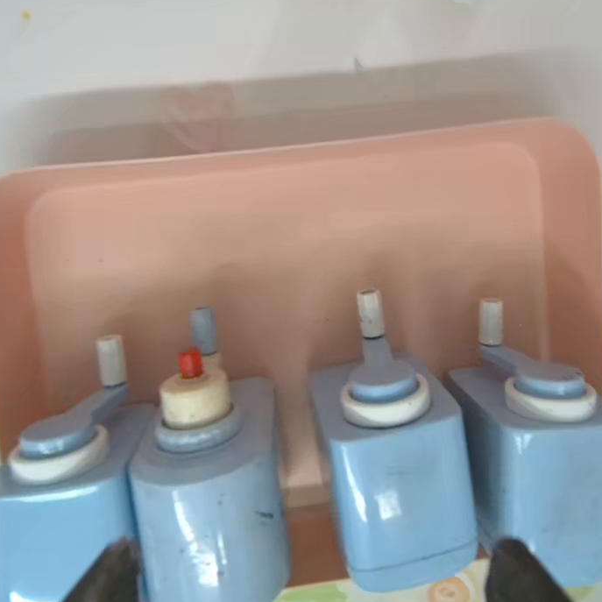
What's the actual width across the light-blue pencil sharpener seen at <390, 418>? About 5.5 cm across.
Any idea how far the light-blue pencil sharpener seen at <390, 418> is from the pink tray seen at <448, 217>? My estimate is 10.8 cm.
Which is the far one, the pink tray or the light-blue pencil sharpener seen at <390, 418>? That would be the pink tray.
